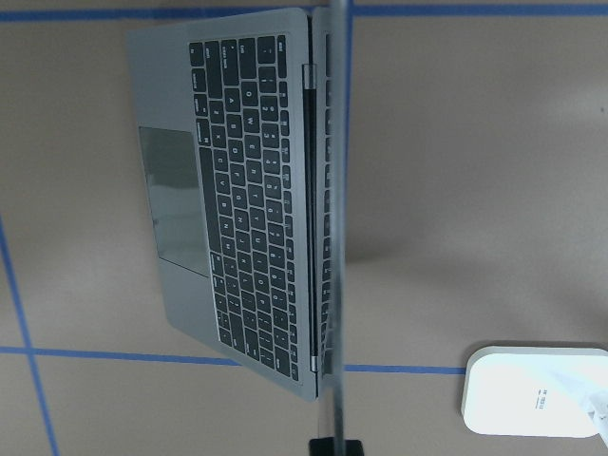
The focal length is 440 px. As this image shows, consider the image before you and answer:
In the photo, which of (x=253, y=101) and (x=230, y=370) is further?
(x=230, y=370)

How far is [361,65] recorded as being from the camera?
0.41 meters

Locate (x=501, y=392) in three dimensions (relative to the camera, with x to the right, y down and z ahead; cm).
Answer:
(22.9, 19.0, 51.2)

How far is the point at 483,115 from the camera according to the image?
41.1 centimetres

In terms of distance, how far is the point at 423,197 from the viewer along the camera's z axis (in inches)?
17.57

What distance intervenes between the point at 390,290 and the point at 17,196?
0.42 meters

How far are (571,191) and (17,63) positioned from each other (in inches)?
22.04

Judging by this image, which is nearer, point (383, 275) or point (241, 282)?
point (241, 282)

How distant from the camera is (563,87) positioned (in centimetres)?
39.7

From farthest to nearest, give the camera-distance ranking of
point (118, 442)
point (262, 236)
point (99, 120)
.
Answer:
point (118, 442) → point (99, 120) → point (262, 236)

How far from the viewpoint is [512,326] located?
19.45 inches

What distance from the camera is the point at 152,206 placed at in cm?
45.2

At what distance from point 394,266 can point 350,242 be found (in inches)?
2.17

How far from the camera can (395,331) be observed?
50.7 cm

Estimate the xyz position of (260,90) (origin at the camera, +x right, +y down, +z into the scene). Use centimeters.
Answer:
(-3.1, -10.1, 32.0)

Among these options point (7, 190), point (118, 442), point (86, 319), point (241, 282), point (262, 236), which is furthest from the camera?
point (118, 442)

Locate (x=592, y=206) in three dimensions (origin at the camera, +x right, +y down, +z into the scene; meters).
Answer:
(0.288, -0.023, 0.439)

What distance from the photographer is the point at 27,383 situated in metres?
0.59

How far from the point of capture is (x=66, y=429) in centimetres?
61.4

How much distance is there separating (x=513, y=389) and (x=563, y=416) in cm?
6.7

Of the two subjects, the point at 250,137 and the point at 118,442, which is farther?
the point at 118,442

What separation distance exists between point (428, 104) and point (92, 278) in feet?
1.37

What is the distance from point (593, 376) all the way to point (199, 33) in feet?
1.76
